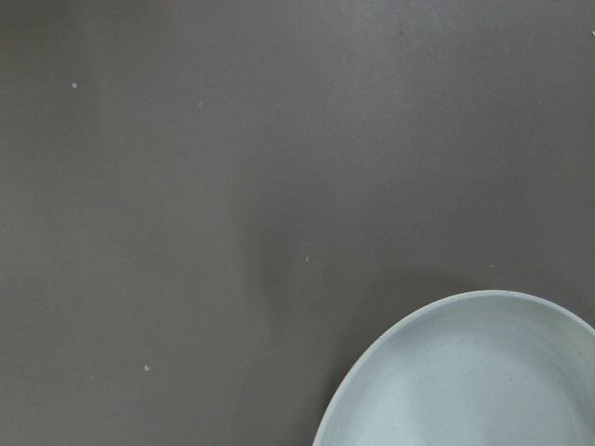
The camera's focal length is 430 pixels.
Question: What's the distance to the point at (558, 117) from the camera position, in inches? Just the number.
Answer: 11.1

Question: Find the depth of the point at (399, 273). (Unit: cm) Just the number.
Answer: 24.2

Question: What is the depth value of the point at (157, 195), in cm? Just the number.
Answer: 21.6

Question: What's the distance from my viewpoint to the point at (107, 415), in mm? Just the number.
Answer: 199

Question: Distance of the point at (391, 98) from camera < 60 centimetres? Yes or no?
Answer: yes

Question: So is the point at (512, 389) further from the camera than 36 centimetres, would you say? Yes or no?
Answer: no

